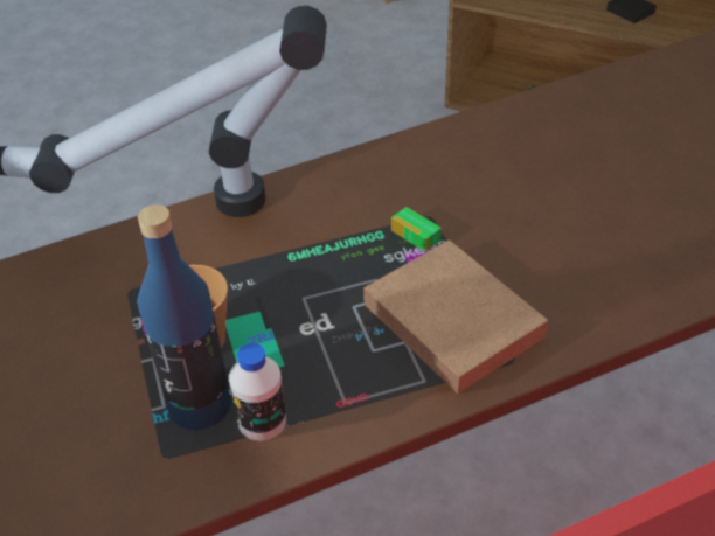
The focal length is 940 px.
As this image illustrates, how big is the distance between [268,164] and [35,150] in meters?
1.270

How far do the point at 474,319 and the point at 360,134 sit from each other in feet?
4.948

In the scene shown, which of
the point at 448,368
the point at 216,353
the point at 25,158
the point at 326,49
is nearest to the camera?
the point at 216,353

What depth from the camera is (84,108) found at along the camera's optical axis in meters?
2.731

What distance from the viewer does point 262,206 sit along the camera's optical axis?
53.33 inches

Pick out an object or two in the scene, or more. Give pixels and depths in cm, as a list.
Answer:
- bottle (181, 329): 96.6 cm
- box (416, 229): 128.1 cm

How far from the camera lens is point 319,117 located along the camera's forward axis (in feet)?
8.720

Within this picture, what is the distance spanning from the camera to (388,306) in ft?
3.848

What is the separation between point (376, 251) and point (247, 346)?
32.7cm

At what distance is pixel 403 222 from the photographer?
129.1 centimetres

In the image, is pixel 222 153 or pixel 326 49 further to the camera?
pixel 326 49

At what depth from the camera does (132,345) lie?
3.881 ft

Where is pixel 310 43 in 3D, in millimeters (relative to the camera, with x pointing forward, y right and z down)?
(1147, -57, -272)

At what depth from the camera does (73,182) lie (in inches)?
97.99

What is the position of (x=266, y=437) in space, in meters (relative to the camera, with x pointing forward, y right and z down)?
(1.072, -0.103, 0.193)

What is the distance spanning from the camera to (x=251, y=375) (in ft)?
3.315

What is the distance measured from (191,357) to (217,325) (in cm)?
13.5
